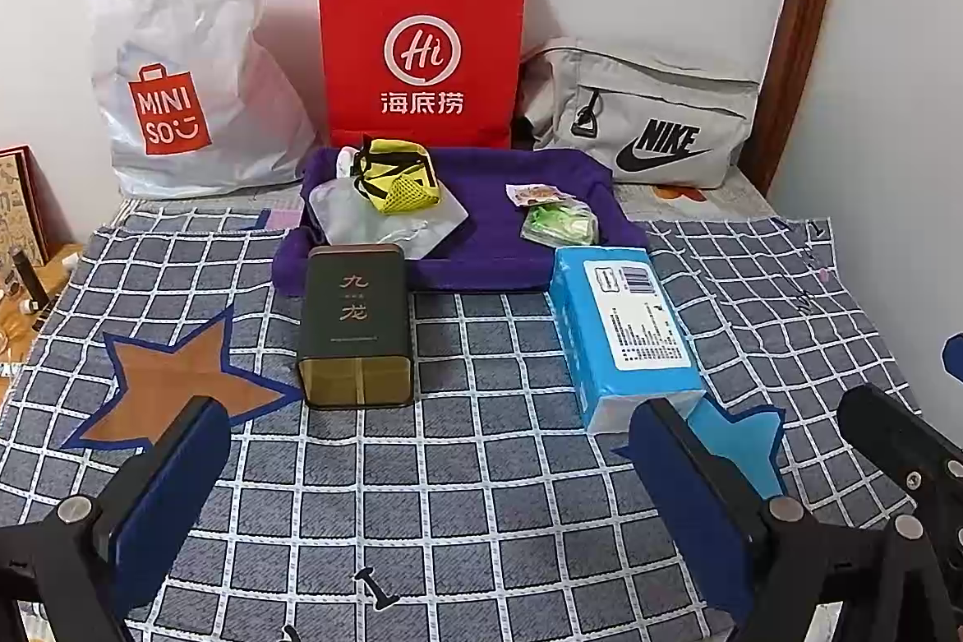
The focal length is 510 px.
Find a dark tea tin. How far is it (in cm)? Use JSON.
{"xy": [357, 328], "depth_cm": 34.4}
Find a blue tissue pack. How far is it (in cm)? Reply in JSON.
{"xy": [628, 340], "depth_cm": 35.0}
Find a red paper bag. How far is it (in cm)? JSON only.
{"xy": [422, 44], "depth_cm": 52.7}
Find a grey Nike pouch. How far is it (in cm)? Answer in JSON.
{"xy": [644, 118], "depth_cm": 57.6}
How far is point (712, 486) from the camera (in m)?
0.07
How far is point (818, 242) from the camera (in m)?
0.58
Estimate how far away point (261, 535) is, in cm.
28.0
